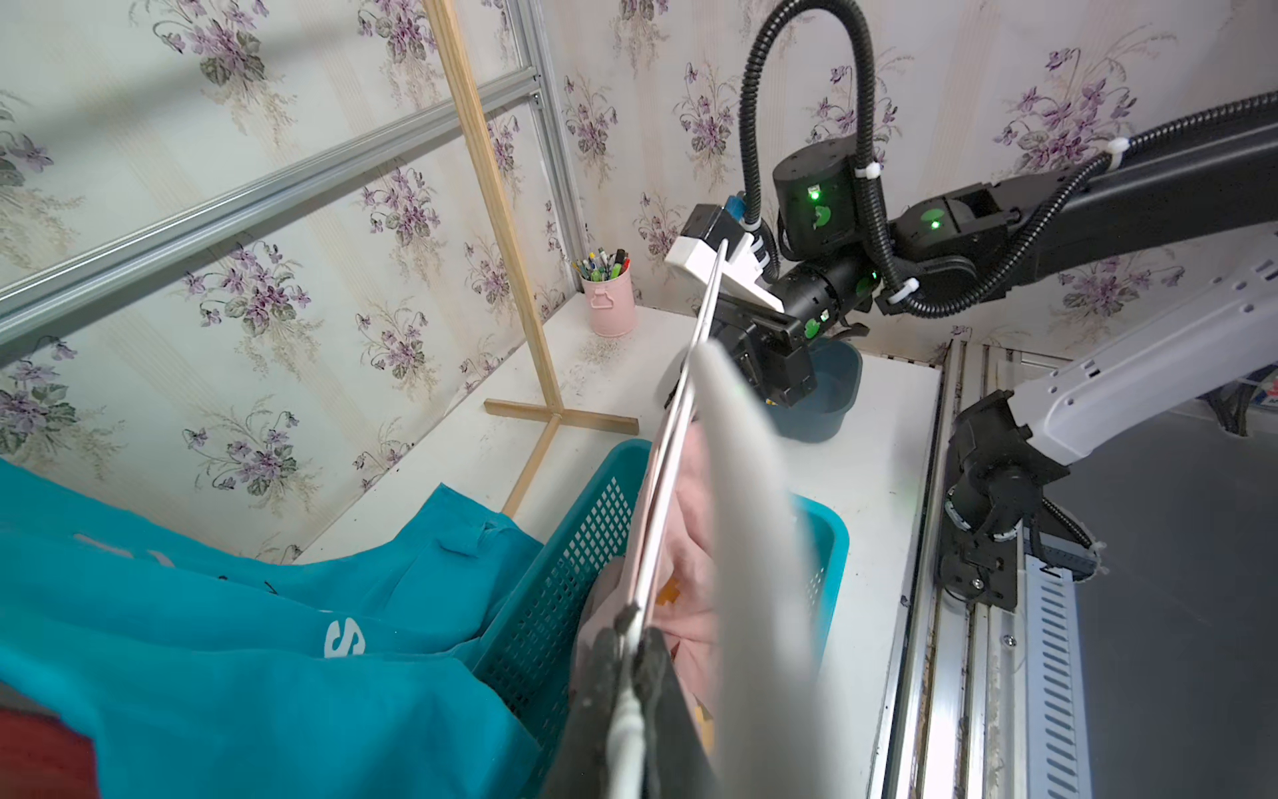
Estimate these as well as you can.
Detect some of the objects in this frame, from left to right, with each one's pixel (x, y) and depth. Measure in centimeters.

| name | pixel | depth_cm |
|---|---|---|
| teal plastic basket | [524, 655] | 43.3 |
| pink pen cup | [612, 311] | 83.1 |

